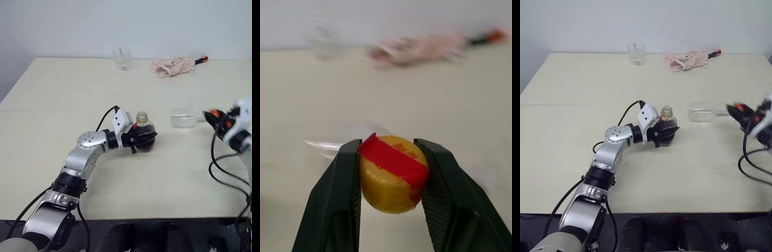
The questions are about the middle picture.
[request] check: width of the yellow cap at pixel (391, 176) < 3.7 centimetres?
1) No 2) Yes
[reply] 2)
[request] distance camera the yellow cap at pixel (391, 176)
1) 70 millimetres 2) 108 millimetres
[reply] 1)
